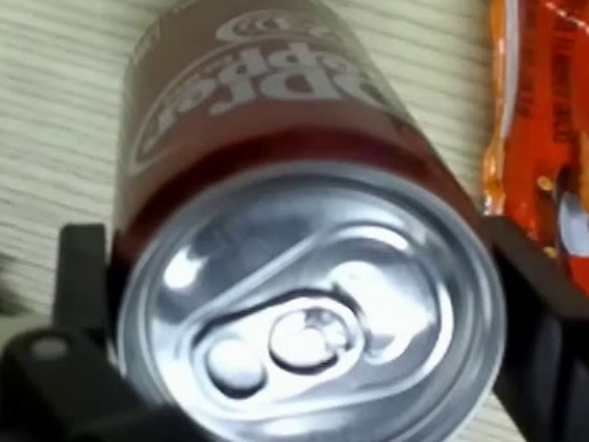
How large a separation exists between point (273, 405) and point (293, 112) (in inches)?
1.71

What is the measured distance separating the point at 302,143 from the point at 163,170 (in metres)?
0.022

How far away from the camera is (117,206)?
6.48 inches

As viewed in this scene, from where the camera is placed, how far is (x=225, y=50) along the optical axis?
0.186 meters

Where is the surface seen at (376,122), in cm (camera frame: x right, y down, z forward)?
(1.2, -1.5, 15.7)

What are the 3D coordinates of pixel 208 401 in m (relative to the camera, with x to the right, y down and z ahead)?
(-0.013, 0.027, 0.154)

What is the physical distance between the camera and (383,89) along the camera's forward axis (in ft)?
0.580

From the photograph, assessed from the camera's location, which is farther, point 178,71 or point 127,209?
point 178,71

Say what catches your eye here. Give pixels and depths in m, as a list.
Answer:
- lid [308,427]: 0.157 m

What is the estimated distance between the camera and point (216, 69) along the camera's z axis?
0.582 ft

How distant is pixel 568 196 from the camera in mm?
264

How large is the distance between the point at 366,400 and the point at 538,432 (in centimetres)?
2.3

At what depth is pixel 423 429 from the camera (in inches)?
6.17

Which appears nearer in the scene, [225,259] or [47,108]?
[225,259]

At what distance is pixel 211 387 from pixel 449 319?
0.035m

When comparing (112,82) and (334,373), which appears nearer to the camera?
(334,373)

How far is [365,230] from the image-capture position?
14.8 centimetres

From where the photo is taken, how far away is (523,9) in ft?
0.808
